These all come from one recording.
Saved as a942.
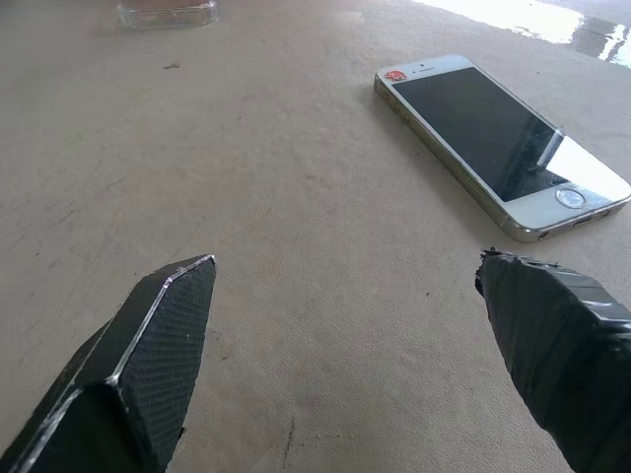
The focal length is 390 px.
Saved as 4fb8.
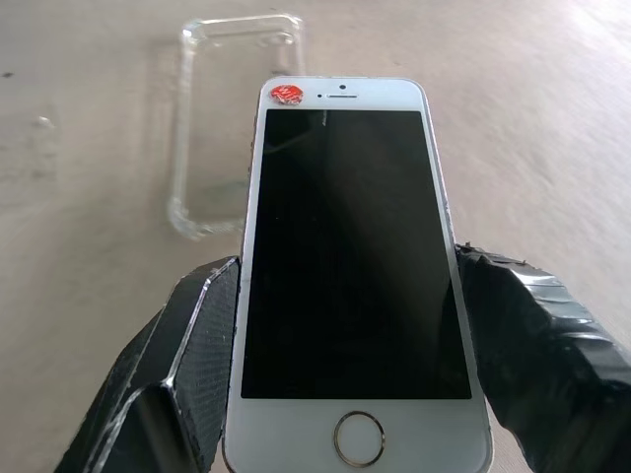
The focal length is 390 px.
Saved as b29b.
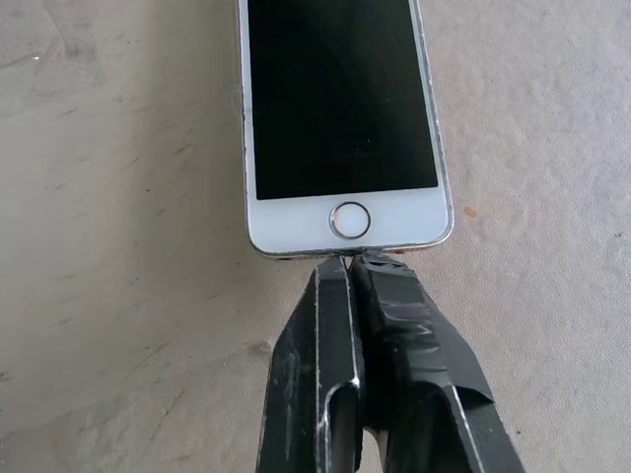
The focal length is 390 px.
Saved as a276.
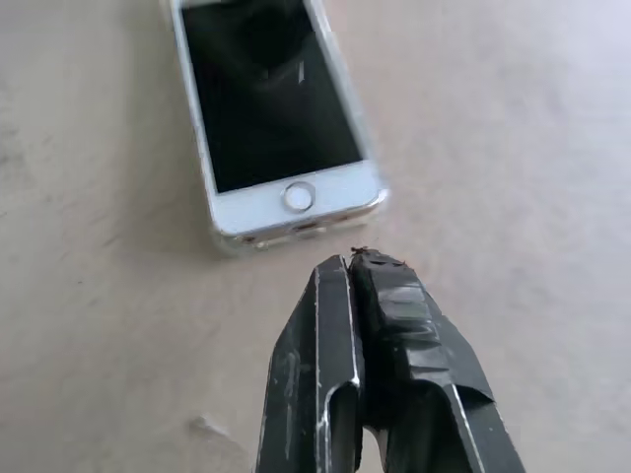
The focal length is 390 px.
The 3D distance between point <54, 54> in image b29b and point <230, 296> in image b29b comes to 10 centimeters.
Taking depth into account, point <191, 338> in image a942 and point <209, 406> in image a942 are 3 centimeters apart.
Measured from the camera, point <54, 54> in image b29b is 13 centimeters away.
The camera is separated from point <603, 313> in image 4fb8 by 13 centimeters.
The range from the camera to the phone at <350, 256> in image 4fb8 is 10 centimeters.
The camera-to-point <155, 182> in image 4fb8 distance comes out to 16 centimeters.
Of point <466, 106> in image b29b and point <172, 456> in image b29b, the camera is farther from point <466, 106> in image b29b.
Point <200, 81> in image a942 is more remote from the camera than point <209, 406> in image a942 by 10 centimeters.
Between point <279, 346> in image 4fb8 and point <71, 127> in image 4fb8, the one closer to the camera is point <279, 346> in image 4fb8.
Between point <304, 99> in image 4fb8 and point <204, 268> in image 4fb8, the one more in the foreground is point <204, 268> in image 4fb8.
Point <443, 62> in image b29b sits 13 centimeters from the camera.
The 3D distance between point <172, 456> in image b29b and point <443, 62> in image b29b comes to 15 centimeters.
